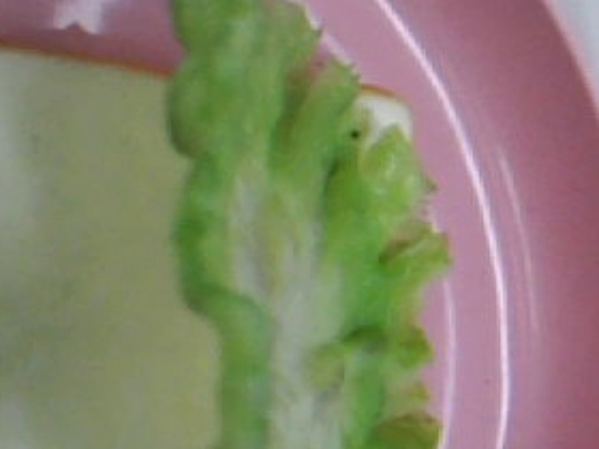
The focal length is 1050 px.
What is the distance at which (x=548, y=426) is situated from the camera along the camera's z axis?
21.3 cm

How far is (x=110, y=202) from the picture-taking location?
0.14 meters

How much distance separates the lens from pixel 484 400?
214 millimetres

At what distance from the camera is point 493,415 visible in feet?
0.70

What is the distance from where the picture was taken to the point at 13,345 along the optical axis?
0.447 ft

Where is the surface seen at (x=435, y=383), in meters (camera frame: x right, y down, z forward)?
(0.027, 0.032, 0.209)

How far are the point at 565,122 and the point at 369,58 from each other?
0.04 metres

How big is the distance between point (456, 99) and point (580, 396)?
2.53 inches

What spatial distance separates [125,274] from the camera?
0.478ft

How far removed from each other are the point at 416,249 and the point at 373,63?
0.04m

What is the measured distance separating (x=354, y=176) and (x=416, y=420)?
4.6cm

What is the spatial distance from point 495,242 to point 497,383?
2.9 cm

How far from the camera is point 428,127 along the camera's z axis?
0.20 meters

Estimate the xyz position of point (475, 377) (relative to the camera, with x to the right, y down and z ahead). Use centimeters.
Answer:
(3.5, 3.1, 21.3)

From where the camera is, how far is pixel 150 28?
16.9cm

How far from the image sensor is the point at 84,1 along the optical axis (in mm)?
163

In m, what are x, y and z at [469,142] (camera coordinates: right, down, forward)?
(0.032, -0.016, 0.203)
